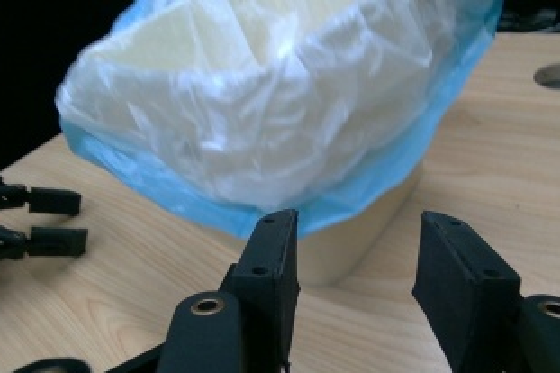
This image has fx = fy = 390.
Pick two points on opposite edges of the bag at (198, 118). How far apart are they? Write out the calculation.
True size ~ 20.0 cm
Endpoints: (62, 118), (438, 118)
Size in the image = 438 - 62 = 376 px
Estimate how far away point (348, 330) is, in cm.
22.4
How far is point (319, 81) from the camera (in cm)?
14.8
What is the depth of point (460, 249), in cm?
8.2
